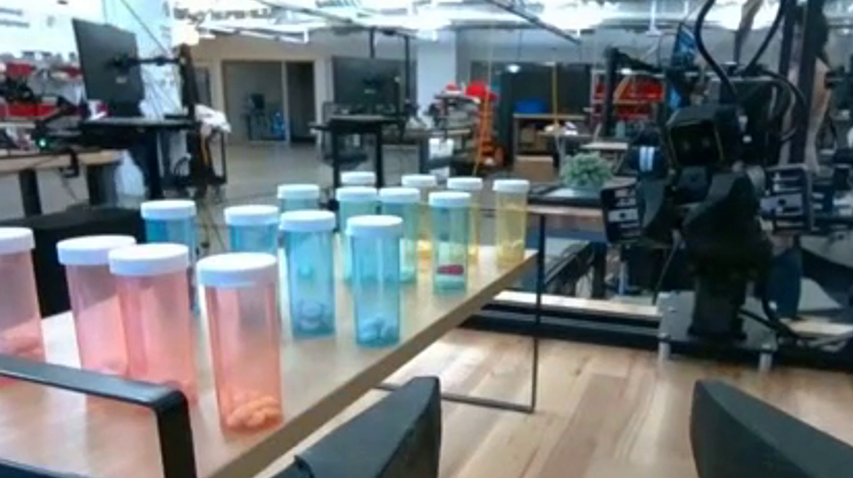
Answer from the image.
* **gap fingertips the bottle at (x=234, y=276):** 169 mm
